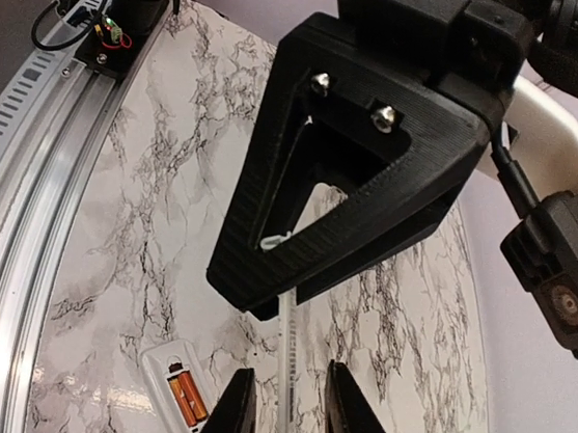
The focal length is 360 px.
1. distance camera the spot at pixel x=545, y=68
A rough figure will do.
12cm
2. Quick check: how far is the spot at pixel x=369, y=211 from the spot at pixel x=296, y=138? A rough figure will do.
3cm
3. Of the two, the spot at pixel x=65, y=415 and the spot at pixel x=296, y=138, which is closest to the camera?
The spot at pixel x=296, y=138
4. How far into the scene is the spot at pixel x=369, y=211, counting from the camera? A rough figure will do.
9cm
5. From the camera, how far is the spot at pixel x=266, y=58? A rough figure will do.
55cm
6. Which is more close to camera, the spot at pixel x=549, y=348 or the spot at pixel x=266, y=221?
The spot at pixel x=266, y=221
